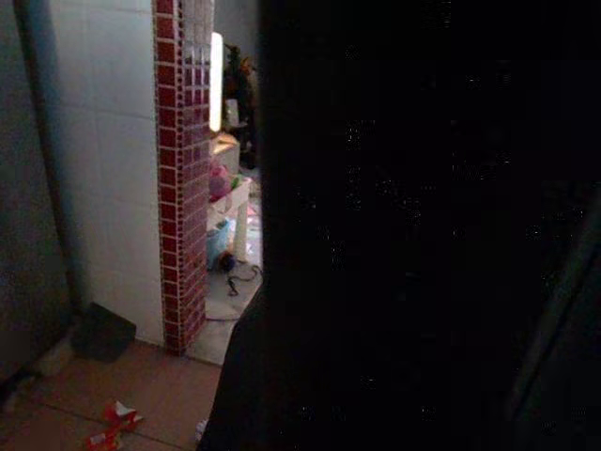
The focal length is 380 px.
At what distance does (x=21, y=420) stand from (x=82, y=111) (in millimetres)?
755

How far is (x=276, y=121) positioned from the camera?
0.050 meters

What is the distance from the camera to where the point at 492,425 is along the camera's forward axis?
0.065 meters

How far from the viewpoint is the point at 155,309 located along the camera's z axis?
1129 mm

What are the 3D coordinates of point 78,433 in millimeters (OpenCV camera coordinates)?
(-522, 500, 897)

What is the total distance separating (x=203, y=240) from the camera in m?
1.139

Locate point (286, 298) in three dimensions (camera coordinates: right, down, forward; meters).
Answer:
(-0.002, 0.012, 0.060)

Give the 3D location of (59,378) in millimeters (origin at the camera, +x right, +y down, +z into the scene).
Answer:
(-650, 425, 1028)

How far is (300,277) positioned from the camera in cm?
5.9

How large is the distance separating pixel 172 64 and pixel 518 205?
0.905 m

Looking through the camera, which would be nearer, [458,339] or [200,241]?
[458,339]

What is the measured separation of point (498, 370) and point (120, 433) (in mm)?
1073

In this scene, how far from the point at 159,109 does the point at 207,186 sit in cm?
27.4

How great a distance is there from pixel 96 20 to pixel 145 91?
6.93 inches

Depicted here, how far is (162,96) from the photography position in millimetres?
864

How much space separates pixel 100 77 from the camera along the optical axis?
0.890 m

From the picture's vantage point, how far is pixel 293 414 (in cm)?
6.7

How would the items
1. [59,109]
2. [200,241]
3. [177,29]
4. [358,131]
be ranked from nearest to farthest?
[358,131] → [177,29] → [59,109] → [200,241]

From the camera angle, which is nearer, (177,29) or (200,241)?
(177,29)

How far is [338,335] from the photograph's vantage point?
0.204 feet

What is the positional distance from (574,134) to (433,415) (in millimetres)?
49

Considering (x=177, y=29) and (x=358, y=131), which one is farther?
(x=177, y=29)

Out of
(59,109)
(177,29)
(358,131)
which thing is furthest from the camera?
(59,109)
